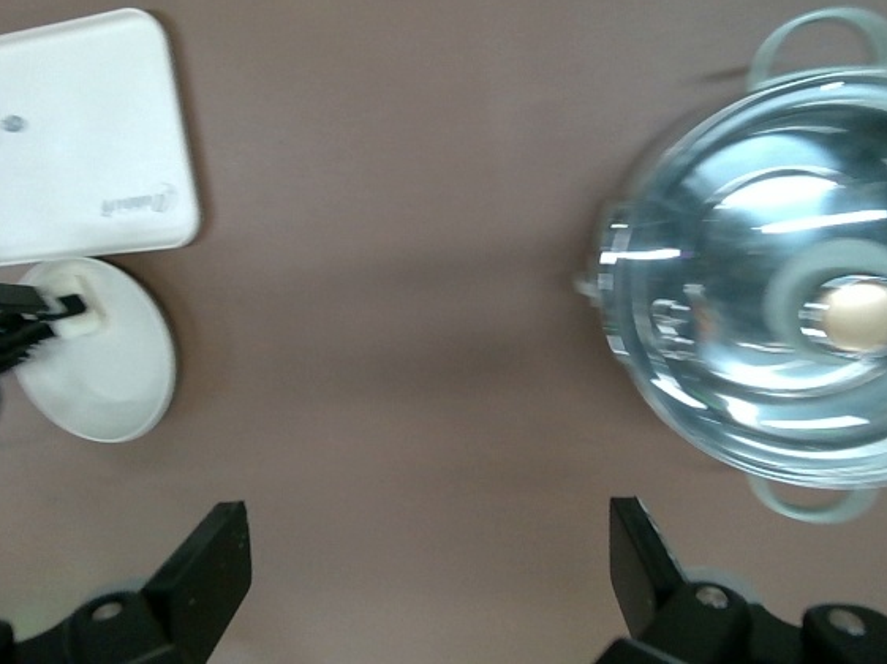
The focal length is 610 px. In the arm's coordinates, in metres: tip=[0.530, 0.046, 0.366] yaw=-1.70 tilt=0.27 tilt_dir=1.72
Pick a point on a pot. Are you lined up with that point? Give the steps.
Pot: pixel (780, 280)
Going straight down, the gripper lands at: (568, 276)
Error right in the picture: about 0.129 m
Error up in the picture: about 0.029 m
Picture right, in the arm's axes = (cos(yaw), sin(yaw)) = (cos(-1.70), sin(-1.70)) = (-0.129, -0.992)
Picture up, in the arm's axes = (-sin(yaw), cos(yaw)) = (0.992, -0.129)
Move = error right * picture right + error up * picture up = 0.129 * (-0.129, -0.992) + 0.029 * (0.992, -0.129) = (0.012, -0.132) m
New position = tip + move = (0.530, 0.046) + (0.012, -0.132) = (0.542, -0.086) m
Distance to move = sqrt(0.012^2 + (-0.132)^2) = 0.133 m
Lined up (within 0.02 m)? 0.133 >= 0.02, so no
